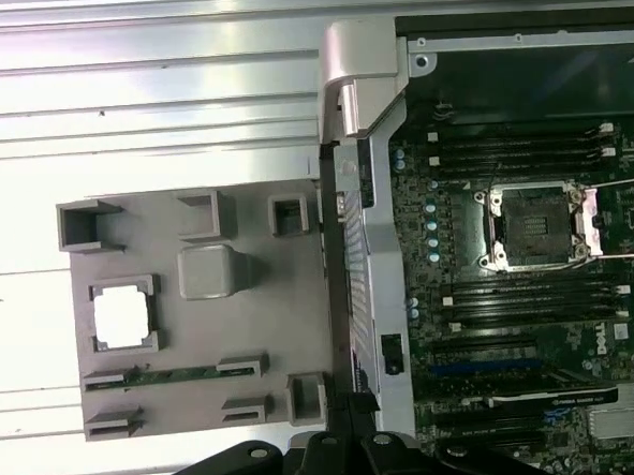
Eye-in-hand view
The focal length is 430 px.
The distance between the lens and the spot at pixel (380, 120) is 22 centimetres.
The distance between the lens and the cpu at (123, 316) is 35 centimetres.
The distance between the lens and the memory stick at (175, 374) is 36 centimetres.
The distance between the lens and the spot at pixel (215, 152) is 38 centimetres.
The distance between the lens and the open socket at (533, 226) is 36 centimetres.
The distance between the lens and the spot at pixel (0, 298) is 37 centimetres.
